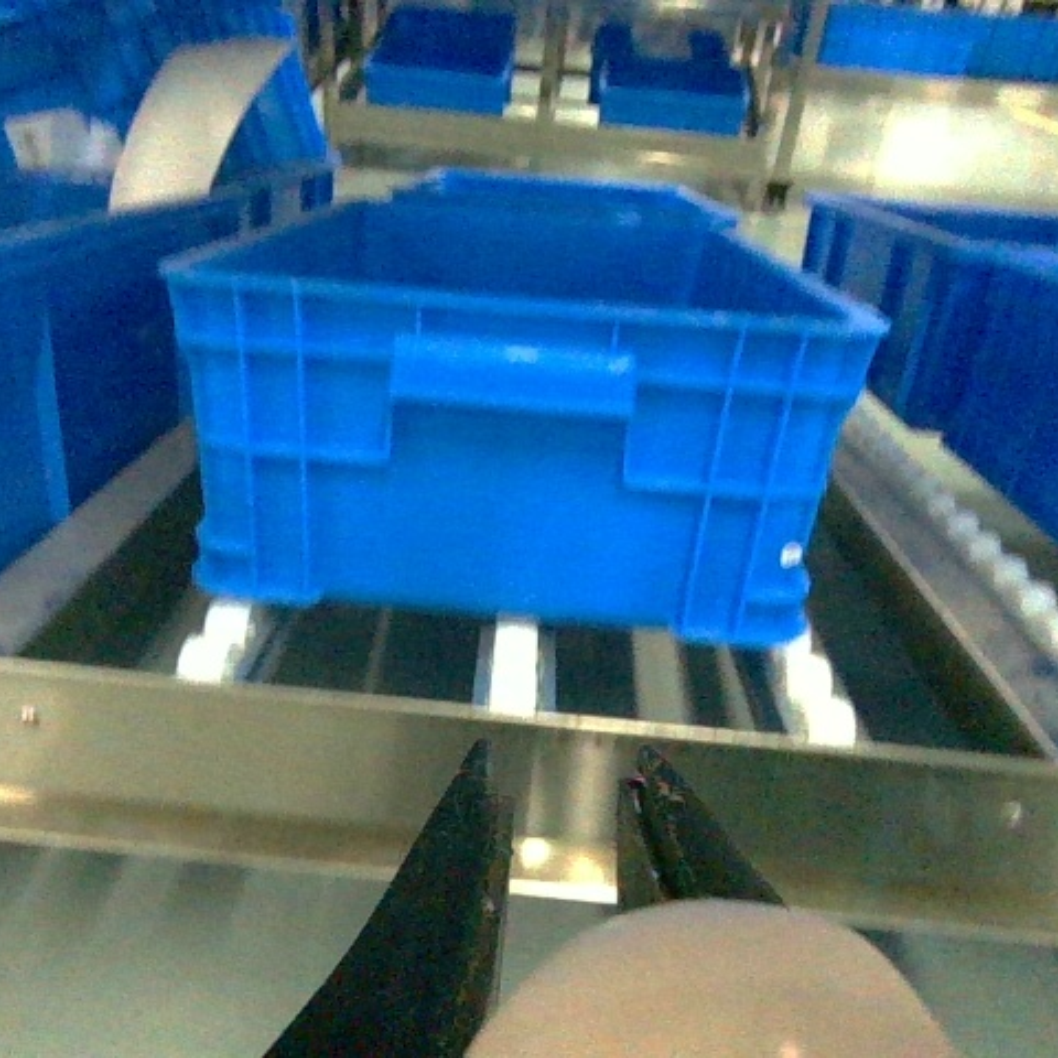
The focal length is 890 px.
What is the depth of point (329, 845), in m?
0.385
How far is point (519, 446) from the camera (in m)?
0.397
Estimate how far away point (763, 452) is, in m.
0.393
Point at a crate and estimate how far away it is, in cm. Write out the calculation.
Position in the image: (519, 419)
Edges: (185, 370), (837, 429)
Span in pixels = √((837 - 185)² + (429 - 370)²) = 655 px
Physical span ≈ 29.1 cm
Depth = focal length × physical span / span in pixels = 890 × 29.1 / 655 = 39.5 cm
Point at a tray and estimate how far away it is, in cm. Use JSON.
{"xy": [508, 508], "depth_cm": 41.4}
